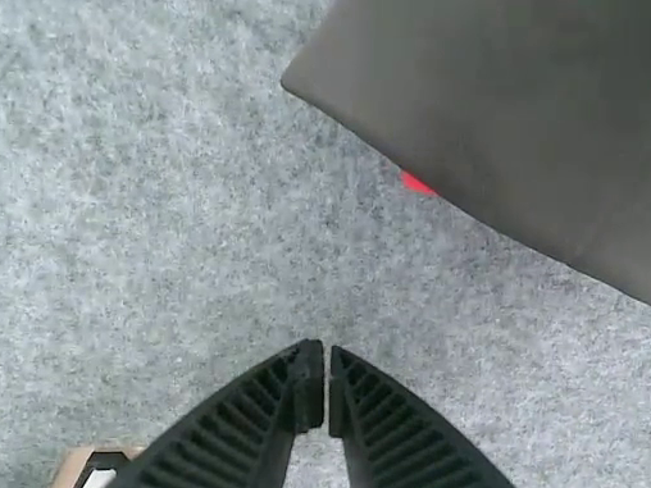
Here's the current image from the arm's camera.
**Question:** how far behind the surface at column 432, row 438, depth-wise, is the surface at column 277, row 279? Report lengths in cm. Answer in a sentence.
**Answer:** The gap is 14.2 cm.

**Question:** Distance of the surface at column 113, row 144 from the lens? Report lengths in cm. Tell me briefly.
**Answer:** Maybe 22.5 cm.

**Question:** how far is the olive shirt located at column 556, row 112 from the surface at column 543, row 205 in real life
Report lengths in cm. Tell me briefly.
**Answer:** Looks like 2.6 cm.

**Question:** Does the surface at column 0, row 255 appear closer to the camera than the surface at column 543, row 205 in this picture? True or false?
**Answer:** False.

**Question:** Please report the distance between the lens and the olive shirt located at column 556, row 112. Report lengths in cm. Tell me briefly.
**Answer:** Maybe 16.2 cm.

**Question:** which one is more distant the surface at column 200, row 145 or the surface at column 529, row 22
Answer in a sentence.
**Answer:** It would be the surface at column 200, row 145.

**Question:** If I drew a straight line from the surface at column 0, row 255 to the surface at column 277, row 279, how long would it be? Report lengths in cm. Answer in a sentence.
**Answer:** The distance is about 11.0 cm.

